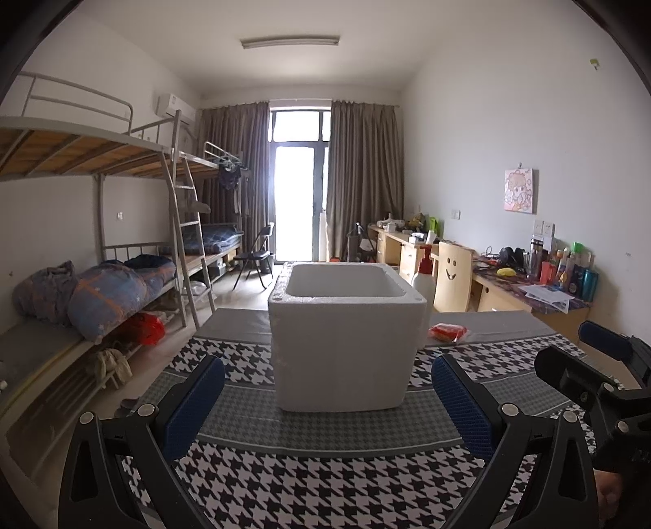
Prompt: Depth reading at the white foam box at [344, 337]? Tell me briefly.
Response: It's about 0.26 m away.

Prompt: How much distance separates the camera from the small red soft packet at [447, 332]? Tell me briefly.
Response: Around 0.48 m.

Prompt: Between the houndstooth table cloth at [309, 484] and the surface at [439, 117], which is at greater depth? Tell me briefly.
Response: The surface at [439, 117], by depth.

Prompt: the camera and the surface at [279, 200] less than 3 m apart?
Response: No.

